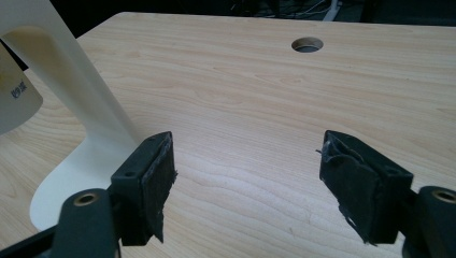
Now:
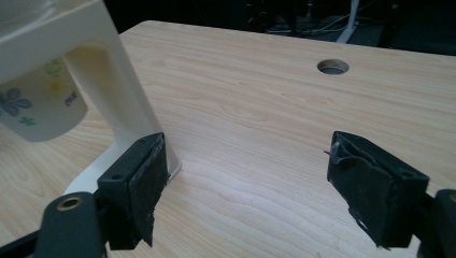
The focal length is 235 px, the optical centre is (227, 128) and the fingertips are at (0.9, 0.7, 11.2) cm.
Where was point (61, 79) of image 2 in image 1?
[3, 70]
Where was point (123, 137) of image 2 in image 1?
[95, 131]
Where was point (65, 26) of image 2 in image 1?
out of view
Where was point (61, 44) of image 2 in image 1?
out of view
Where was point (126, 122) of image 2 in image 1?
[92, 115]
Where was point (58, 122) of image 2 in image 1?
[6, 115]
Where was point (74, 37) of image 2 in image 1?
[4, 20]
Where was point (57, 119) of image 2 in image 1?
[5, 113]
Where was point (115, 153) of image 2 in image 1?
[87, 148]
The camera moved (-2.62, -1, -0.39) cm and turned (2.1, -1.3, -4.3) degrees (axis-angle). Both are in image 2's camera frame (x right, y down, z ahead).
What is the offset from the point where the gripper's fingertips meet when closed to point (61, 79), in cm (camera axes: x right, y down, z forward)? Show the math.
Match in image 1: (3, 70)
Lens distortion: small
With the camera's turn undone = (3, 70) rotated by (-2.1, 1.3, 4.3) degrees = (19, 64)
Parallax in x = 19 - 61 = -42 px
Pixels from centre = 19 - 227 = -208 px
Depth = (focal length · move right - pixels from centre · move ahead) / parallax = (235 · (-2.62) - (-208) · (-0.39)) / (-42) = (-615.7 - 81.12) / (-42) = -696.82 / (-42) = 16.6 cm
Right of the camera ≈ -11.9 cm
Down from the camera ≈ -3.5 cm
Offset = (right, down, depth) - fingertips = (-11.9, -3.5, 16.6) - (0.9, 0.7, 11.2) = (-12.8, -4.2, 5.4) cm
Between the fingers? no
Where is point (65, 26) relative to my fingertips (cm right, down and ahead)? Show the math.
Match in image 1: out of view, so can't triangulate
Estimated depth ≈ 13.9 cm
Right of the camera = (x - centre x) · depth / focal length = (65 - 227) · 13.9 / 235 = -9.6 cm
Down from the camera = (y - centre y) · depth / focal length = (26 - 128) · 13.9 / 235 = -6.0 cm
Offset = (right, down, depth) - fingertips = (-9.6, -6.0, 13.9) - (0.9, 0.7, 11.2) = (-10.5, -6.7, 2.7) cm
Between the fingers? no
